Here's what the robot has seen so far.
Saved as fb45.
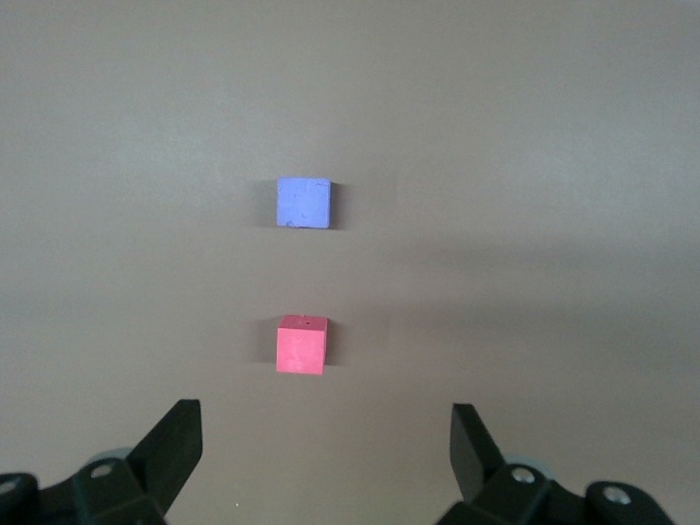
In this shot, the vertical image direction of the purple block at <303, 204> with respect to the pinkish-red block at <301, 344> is up.
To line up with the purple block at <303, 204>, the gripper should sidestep left.
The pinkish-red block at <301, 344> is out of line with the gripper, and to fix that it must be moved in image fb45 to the right.
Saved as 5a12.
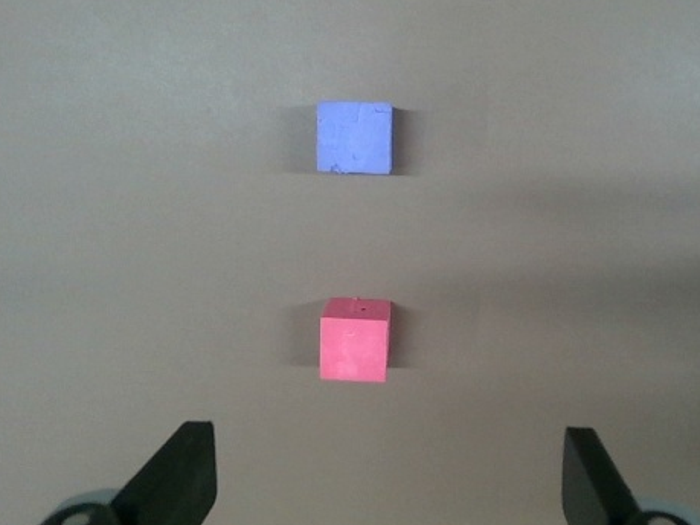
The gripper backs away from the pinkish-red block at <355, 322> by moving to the right.
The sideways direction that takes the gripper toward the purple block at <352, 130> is left.
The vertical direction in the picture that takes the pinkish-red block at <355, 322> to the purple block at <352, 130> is up.
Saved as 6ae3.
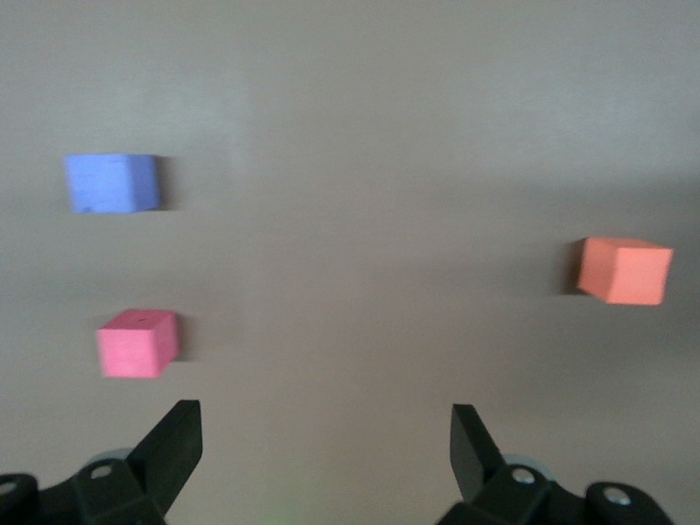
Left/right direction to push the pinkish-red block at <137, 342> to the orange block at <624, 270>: right.
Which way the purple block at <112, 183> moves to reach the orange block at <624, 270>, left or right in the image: right.
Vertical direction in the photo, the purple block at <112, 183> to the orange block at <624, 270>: down.
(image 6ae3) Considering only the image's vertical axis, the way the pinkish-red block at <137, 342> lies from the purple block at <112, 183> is down.
